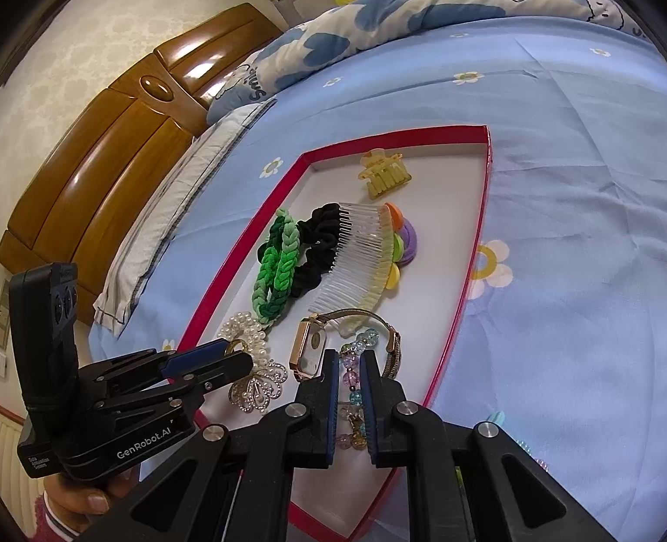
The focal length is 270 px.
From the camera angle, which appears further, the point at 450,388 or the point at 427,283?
the point at 427,283

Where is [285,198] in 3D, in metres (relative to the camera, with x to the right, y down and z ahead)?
(-0.053, -0.081, 0.286)

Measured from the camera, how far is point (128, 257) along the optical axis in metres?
0.469

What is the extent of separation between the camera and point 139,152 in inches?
28.63

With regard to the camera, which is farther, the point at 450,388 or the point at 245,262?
the point at 245,262

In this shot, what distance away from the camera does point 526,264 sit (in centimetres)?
12.4

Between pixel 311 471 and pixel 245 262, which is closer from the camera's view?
pixel 311 471

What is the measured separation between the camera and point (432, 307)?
143 mm

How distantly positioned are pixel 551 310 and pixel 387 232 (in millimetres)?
105

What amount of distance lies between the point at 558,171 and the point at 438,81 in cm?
24.1

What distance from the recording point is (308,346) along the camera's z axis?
150 millimetres

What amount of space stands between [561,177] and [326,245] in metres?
0.188

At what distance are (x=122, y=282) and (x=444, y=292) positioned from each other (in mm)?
605

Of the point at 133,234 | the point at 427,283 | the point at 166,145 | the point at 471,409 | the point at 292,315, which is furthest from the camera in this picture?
the point at 166,145

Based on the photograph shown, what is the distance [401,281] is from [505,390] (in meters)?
0.090

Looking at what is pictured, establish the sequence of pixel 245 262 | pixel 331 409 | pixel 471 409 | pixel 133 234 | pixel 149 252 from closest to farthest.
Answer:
1. pixel 331 409
2. pixel 471 409
3. pixel 245 262
4. pixel 149 252
5. pixel 133 234

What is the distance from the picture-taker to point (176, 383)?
12.2 cm

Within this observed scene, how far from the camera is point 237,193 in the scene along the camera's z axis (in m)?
0.408

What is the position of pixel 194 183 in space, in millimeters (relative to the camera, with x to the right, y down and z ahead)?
(-335, -214, 558)

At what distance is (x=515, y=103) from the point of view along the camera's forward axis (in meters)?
0.192

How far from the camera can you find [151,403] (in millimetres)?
106

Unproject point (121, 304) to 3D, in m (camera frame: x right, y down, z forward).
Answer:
(-0.454, 0.062, 0.439)

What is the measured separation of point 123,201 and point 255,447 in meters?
1.016
